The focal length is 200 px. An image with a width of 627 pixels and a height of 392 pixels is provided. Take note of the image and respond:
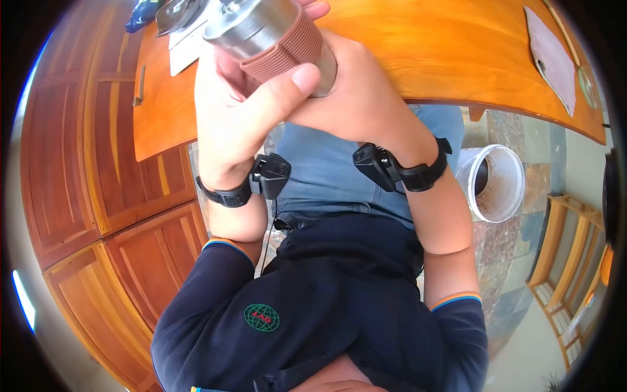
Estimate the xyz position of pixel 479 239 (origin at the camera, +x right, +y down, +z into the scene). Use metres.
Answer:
(0.919, 0.225, 0.805)

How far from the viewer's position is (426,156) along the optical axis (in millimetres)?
156

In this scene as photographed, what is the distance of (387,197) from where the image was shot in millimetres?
370

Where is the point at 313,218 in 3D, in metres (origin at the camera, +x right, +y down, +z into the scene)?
(0.002, 0.039, 0.402)

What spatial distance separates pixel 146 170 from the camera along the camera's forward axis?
2.909 feet

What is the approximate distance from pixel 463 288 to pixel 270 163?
29.2cm

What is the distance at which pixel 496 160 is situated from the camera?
0.608 metres

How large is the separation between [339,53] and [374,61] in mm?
27

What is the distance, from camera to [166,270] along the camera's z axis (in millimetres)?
845

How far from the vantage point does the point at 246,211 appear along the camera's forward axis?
0.244 metres

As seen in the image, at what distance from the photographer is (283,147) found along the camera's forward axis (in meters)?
0.457

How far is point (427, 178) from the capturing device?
17.1 centimetres

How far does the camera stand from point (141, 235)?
2.672 feet

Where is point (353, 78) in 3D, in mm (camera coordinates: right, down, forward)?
(29, -86, 124)
